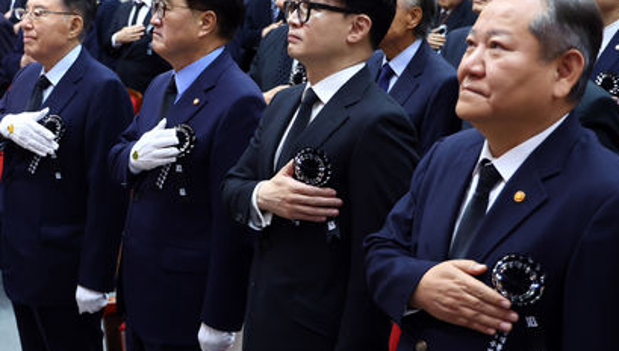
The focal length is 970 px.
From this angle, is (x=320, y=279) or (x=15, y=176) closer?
(x=320, y=279)

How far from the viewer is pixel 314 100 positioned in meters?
2.24

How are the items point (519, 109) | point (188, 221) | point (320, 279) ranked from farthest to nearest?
1. point (188, 221)
2. point (320, 279)
3. point (519, 109)

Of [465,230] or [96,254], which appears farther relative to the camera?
[96,254]

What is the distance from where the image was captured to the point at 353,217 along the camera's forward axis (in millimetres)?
2091

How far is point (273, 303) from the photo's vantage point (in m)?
2.15

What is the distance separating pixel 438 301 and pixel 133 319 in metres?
1.25

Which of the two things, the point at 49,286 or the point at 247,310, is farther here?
the point at 49,286

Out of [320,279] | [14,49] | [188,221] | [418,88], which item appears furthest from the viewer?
[14,49]

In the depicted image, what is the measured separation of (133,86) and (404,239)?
4.98 metres

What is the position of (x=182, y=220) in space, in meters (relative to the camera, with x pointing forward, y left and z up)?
(2.59, 0.34, -0.12)

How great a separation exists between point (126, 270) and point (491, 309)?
135 cm

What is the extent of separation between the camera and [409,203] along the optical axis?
1.94m

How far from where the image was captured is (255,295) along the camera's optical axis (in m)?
2.21

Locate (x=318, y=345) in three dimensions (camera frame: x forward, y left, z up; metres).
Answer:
(2.13, -0.02, -0.37)

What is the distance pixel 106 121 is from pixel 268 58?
223 centimetres

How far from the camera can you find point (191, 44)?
267 centimetres

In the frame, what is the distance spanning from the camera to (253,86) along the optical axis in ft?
8.70

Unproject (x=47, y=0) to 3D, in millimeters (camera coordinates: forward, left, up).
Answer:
(3041, 838, 561)

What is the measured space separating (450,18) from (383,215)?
13.9 feet

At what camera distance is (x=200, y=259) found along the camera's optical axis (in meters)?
2.58

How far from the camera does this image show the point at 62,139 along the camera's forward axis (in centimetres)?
296

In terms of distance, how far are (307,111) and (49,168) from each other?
1.09m
